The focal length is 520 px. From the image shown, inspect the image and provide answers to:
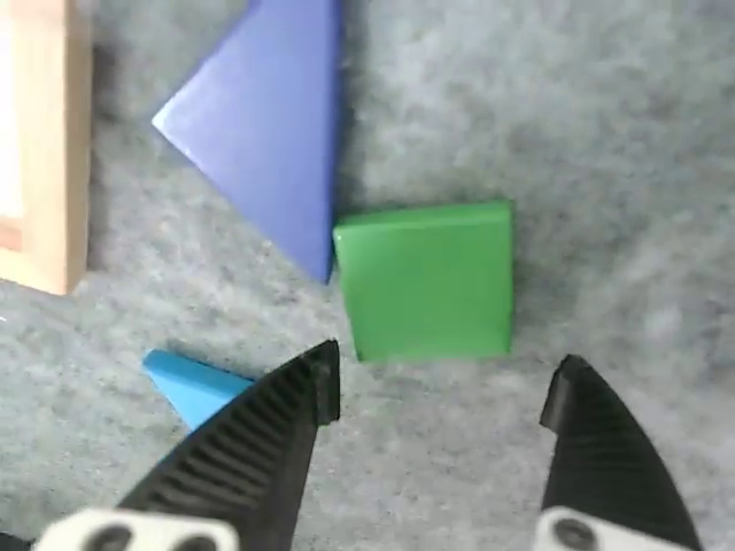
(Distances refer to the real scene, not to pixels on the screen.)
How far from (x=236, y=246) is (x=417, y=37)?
0.058 metres

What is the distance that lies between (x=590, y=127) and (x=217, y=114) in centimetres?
6.7

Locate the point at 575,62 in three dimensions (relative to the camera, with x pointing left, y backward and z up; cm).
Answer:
(-3.6, -8.9, 3.5)

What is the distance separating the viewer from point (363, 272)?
0.106 meters

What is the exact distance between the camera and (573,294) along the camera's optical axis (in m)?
0.114

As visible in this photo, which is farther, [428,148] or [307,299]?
[307,299]

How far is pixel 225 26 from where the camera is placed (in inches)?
3.60

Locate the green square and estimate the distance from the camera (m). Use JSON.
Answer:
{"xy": [425, 279], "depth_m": 0.105}

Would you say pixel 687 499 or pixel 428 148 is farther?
pixel 687 499

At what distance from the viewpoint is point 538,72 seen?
91 mm

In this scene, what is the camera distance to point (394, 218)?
0.101 meters

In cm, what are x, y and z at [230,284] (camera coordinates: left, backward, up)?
(3.1, -12.2, -0.4)

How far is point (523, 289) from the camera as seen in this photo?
11.5 centimetres

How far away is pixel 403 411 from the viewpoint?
139 mm

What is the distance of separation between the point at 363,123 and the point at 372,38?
15 mm

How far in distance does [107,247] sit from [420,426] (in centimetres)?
9.1

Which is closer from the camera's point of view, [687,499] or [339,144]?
[339,144]

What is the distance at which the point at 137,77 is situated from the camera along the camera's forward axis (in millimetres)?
98
